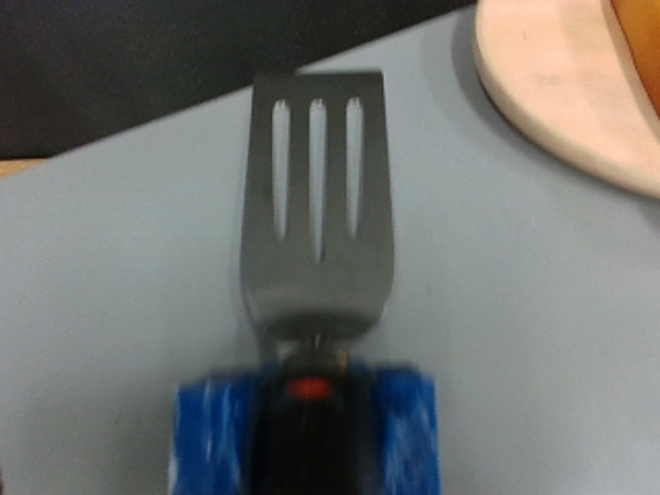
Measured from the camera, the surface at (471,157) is 190 mm away.
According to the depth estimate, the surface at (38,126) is 449 mm from the camera.
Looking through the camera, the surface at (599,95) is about 179 mm away.
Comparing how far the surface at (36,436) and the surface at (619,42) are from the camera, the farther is the surface at (619,42).
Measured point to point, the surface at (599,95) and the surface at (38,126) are 396 mm apart.
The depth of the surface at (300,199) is 182 mm.
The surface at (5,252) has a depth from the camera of 179 mm.
